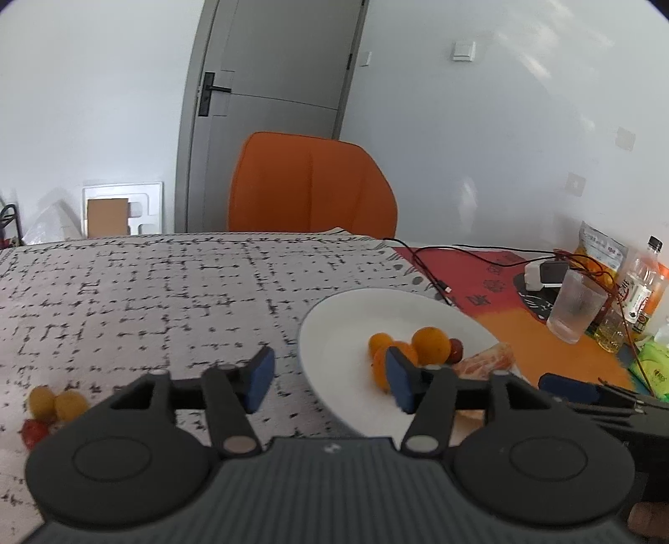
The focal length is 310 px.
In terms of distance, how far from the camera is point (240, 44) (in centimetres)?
118.5

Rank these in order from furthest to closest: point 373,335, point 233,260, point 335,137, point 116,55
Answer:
point 335,137 → point 116,55 → point 233,260 → point 373,335

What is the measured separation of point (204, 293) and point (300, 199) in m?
0.506

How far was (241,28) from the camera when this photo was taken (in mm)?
1135

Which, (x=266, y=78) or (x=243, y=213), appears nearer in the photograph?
(x=243, y=213)

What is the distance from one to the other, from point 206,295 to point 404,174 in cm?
109.7

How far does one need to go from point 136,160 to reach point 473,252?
154.7cm

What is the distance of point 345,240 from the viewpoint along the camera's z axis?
21.31 inches

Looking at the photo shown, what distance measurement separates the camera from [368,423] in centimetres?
20.9

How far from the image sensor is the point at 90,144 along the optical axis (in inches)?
43.32

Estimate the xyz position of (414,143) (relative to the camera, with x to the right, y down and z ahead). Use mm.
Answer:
(335, -548, 1143)

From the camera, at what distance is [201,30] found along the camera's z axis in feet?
3.455

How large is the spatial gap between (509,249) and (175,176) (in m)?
1.525

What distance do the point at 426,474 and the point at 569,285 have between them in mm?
492

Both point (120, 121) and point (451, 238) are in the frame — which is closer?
point (451, 238)

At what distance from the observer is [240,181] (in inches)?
24.67

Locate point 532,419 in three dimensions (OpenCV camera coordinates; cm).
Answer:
(4.9, 3.4, 5.9)

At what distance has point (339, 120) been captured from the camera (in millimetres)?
1626

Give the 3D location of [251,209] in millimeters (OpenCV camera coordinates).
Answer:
(-175, -151, 649)

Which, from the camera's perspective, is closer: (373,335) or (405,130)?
(373,335)

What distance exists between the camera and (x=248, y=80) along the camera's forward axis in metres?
1.312

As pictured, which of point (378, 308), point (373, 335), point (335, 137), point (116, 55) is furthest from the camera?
point (335, 137)

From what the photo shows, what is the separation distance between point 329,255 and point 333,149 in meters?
0.478
